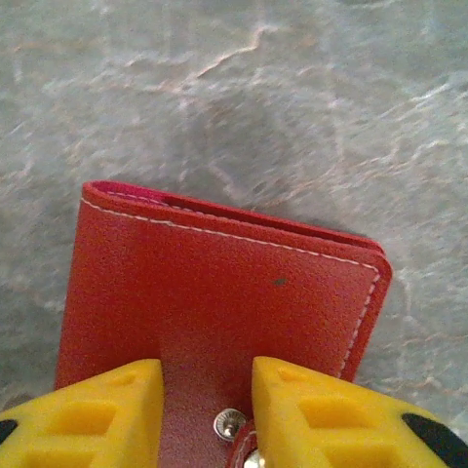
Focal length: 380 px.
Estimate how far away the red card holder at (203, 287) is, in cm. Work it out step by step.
Actual span ≈ 7.1 cm
Edges: (66, 307), (354, 372)
Span in the image = √((354 - 66)² + (372 - 307)²) = 295 px
Distance from the camera = focal length × actual span / span in the image = 380 × 7.1 / 295 = 9.1 cm
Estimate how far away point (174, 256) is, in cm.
8.5
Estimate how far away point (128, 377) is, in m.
0.080
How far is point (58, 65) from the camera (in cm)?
9.4
